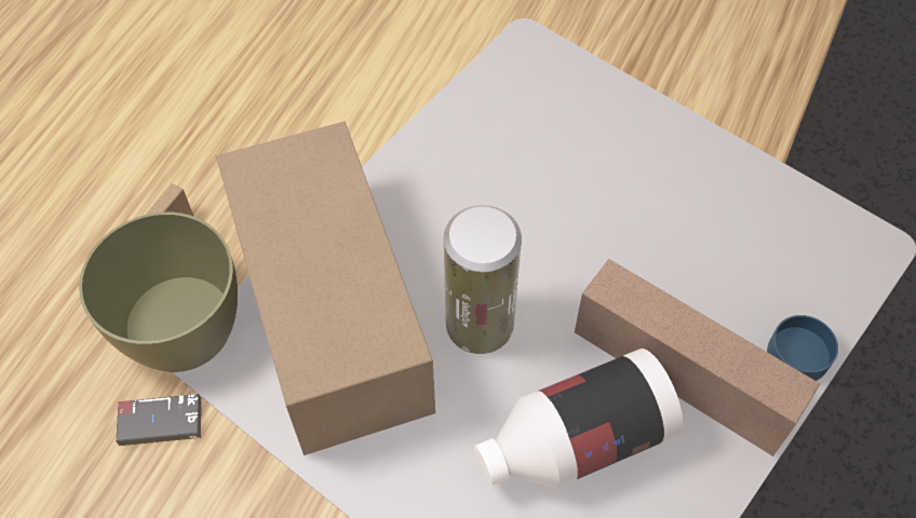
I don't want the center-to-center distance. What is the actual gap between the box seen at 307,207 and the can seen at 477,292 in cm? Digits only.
2.9
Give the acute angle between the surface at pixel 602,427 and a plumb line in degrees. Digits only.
59
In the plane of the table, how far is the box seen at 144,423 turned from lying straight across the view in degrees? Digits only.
6
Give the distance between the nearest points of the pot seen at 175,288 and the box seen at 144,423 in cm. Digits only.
1.9
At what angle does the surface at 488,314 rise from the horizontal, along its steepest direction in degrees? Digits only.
90
